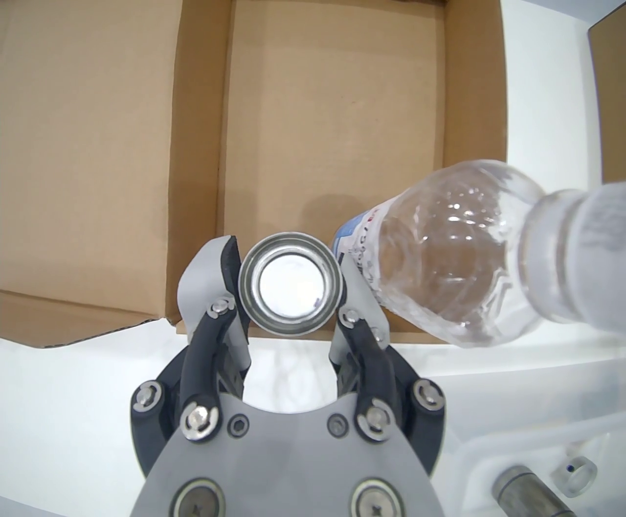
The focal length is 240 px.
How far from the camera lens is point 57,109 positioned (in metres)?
0.156

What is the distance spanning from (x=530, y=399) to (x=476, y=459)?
8.5 centimetres

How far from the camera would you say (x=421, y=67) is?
0.658ft

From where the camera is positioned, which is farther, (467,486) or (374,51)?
(467,486)

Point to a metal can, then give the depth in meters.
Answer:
(291, 293), 0.102 meters

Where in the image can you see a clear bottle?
[440,275]

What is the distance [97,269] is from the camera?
0.153m

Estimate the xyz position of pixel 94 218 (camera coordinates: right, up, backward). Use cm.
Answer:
(-13.6, 2.9, -15.2)

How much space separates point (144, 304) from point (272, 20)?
0.261 m

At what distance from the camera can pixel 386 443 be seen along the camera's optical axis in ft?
0.184

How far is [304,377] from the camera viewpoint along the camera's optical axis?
0.715 feet

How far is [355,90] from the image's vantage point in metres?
0.202

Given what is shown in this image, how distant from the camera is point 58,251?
0.158 meters

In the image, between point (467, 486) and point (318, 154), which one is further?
point (467, 486)

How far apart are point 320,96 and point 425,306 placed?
0.206 meters

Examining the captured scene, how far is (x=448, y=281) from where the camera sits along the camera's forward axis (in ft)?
0.220

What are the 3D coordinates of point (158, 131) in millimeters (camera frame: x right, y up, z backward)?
(-87, 82, -143)

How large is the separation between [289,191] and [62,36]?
21.8 cm

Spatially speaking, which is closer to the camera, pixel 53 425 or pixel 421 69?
pixel 421 69
